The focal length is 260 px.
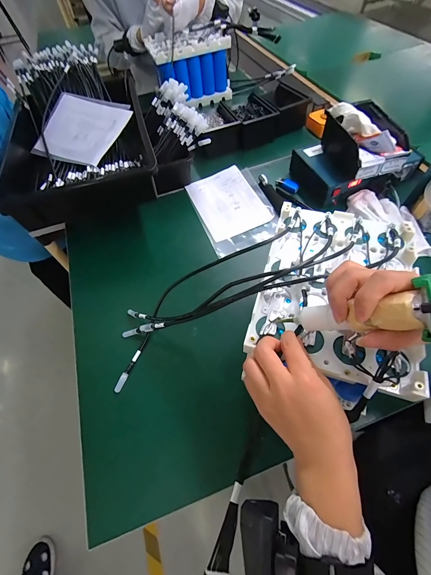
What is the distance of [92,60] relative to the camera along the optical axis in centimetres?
67.2

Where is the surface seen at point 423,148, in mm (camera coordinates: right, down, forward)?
(533, -357, 667)

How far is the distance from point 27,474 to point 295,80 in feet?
7.08

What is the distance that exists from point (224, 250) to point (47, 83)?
0.61m

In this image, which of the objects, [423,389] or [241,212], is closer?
[423,389]

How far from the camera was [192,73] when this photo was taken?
2.675 ft

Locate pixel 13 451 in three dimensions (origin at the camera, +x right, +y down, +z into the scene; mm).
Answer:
(-1073, 872, 1387)

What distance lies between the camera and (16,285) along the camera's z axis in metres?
1.79

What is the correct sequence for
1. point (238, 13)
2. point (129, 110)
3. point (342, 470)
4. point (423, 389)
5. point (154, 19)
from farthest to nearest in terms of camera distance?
point (238, 13) > point (154, 19) > point (129, 110) > point (423, 389) > point (342, 470)

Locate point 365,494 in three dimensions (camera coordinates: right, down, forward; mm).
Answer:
(169, 234, 294)

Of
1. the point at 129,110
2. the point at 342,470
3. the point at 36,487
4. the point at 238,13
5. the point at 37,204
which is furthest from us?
the point at 36,487

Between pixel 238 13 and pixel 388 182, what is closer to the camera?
pixel 388 182

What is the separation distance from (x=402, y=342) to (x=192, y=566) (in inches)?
55.85

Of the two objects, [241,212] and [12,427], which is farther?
[12,427]

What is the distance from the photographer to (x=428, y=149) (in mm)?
661

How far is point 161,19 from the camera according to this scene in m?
0.83

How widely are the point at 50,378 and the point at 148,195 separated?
6.020 ft

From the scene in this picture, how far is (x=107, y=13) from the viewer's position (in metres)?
0.92

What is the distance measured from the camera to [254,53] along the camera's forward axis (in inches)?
41.76

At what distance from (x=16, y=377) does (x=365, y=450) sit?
2077mm

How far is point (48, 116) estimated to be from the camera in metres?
0.62

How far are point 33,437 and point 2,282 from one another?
1.00m

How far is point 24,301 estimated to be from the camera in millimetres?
1811
